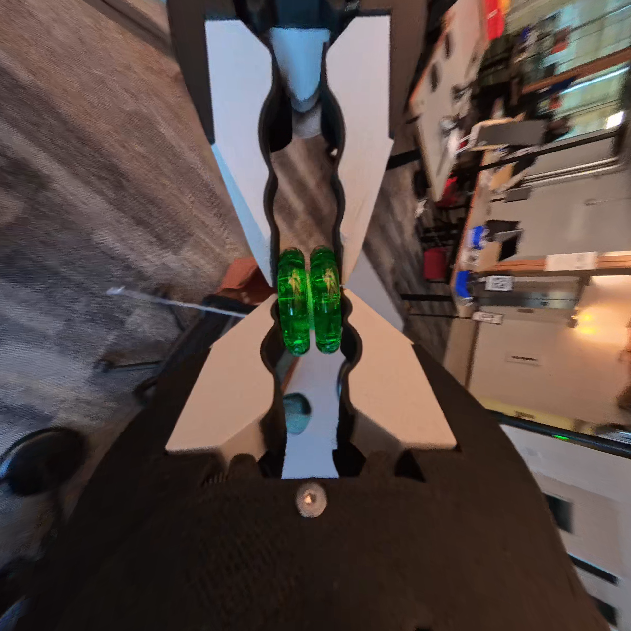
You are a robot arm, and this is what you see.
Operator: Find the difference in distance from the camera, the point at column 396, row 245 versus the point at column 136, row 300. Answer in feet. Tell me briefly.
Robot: 7.0 feet.
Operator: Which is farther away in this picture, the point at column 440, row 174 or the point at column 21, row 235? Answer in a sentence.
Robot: The point at column 440, row 174, it's more distant.
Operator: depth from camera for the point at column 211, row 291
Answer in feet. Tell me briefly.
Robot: Somewhere near 5.0 feet.
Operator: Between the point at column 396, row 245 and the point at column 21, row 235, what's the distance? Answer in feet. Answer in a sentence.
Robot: My estimate is 10.7 feet.
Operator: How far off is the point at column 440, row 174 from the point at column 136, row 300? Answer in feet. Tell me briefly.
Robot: roughly 7.4 feet
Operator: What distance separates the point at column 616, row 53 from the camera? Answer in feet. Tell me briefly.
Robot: Maybe 13.6 feet.
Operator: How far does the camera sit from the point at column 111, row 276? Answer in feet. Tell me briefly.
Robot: 3.8 feet, roughly.
